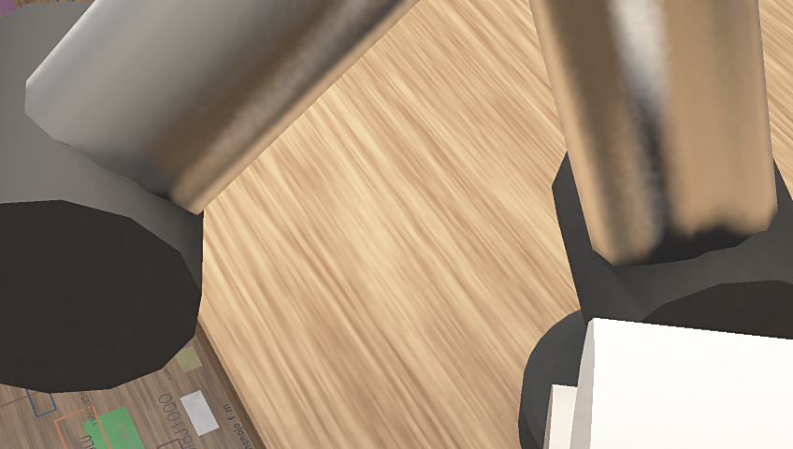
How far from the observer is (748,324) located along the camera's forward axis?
479 millimetres

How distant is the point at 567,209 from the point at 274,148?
0.906 feet

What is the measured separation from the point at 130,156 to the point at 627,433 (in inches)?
10.47

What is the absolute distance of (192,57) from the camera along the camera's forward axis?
385 millimetres

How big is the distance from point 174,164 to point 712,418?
0.868 ft

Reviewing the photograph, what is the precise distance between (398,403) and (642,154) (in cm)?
24.6

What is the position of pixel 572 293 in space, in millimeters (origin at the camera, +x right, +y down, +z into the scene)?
(97, 38, 688)

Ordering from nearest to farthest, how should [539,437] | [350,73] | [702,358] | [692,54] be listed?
[702,358], [692,54], [539,437], [350,73]

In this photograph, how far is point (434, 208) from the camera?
28.97 inches

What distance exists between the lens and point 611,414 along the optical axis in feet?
0.576

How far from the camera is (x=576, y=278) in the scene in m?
0.526

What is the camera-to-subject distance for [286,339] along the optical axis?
2.186 feet

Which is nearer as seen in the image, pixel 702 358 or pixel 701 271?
pixel 702 358

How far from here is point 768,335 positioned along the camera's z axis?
485mm

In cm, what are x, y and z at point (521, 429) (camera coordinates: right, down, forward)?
(6.0, 9.9, 60.6)

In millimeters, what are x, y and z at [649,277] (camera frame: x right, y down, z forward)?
(96, 20, 477)

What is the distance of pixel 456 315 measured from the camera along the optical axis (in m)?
0.677

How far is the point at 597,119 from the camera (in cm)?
43.3

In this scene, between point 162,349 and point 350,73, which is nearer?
point 162,349

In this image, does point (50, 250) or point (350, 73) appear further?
point (350, 73)

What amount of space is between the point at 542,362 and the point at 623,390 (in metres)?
0.435

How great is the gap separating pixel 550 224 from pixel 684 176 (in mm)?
285

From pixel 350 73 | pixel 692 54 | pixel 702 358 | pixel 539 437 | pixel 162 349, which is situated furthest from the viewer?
pixel 350 73
